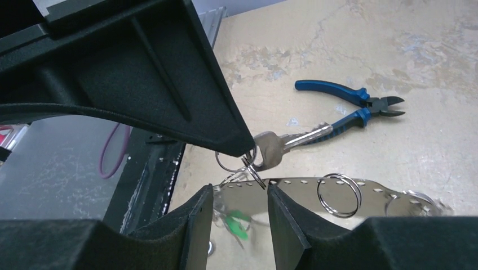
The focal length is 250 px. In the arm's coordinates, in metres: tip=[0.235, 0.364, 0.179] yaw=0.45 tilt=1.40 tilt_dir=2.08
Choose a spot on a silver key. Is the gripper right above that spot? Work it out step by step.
Silver key: pixel (274, 145)
Where the gripper would land: (240, 181)
Error right in the picture ~ 0.025 m
Error up in the picture ~ 0.011 m
Picture right, in the arm's axes = (cos(yaw), sin(yaw)) = (cos(0.45), sin(0.45)) = (0.900, 0.435)
Picture up, in the arm's axes = (-sin(yaw), cos(yaw)) = (-0.435, 0.900)
Move = error right * picture right + error up * picture up = 0.025 * (0.900, 0.435) + 0.011 * (-0.435, 0.900) = (0.018, 0.021) m
Target = tip + move = (0.235, 0.364) + (0.018, 0.021) = (0.253, 0.385) m
Distance to move = sqrt(0.018**2 + 0.021**2) = 0.028 m
Lined up (within 0.02 m)? 0.028 >= 0.02, so no
